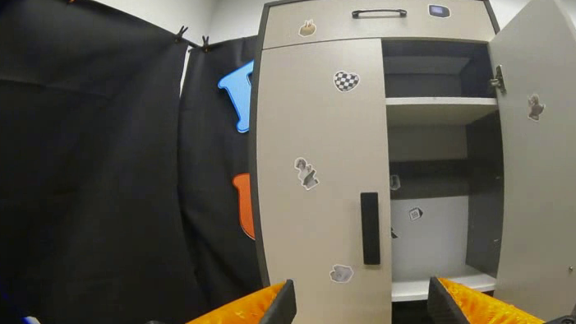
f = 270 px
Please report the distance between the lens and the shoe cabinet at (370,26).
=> About 44.0 cm from the camera.
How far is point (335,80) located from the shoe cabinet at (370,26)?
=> Around 15.1 cm, point to point.
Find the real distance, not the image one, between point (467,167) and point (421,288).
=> 40.0 cm
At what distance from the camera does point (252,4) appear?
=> Point (252,4) sits about 141.0 cm away.
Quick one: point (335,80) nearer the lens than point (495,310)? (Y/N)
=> N
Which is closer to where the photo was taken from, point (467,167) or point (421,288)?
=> It's point (421,288).
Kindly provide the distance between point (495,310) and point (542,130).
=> roughly 32.8 cm
